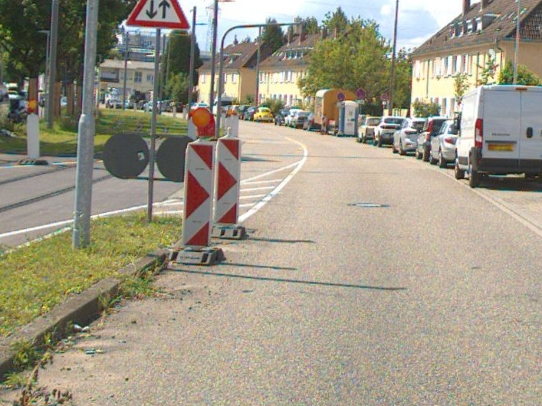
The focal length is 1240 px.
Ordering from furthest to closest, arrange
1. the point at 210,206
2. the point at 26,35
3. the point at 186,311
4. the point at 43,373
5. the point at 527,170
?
the point at 26,35, the point at 527,170, the point at 210,206, the point at 186,311, the point at 43,373

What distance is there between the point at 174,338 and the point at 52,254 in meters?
4.17

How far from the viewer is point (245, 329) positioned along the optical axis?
8993mm

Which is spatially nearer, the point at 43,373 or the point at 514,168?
the point at 43,373

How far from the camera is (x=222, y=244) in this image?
594 inches

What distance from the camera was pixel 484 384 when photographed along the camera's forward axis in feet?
23.6

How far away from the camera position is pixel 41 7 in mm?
64201

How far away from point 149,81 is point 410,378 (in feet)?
21.0

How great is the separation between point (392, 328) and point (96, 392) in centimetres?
268

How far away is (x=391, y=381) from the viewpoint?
23.9ft

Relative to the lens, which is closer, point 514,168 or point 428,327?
point 428,327

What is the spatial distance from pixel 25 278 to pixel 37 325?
7.17 ft

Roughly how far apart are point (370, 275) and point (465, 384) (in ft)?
15.7

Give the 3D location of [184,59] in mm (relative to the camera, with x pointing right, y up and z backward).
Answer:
(-890, 1419, -12998)

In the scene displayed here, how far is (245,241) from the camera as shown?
599 inches

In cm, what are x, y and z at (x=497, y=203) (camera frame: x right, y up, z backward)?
(415, -3, -2257)

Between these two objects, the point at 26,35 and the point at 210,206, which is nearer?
the point at 210,206

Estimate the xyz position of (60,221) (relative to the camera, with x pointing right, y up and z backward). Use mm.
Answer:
(-2875, -220, -17748)

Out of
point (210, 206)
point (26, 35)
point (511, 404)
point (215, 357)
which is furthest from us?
point (26, 35)

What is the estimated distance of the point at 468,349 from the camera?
8.24 m

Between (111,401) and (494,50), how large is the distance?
72.2 m

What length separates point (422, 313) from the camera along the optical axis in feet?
32.0

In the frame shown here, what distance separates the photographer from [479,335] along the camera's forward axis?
8.69 metres
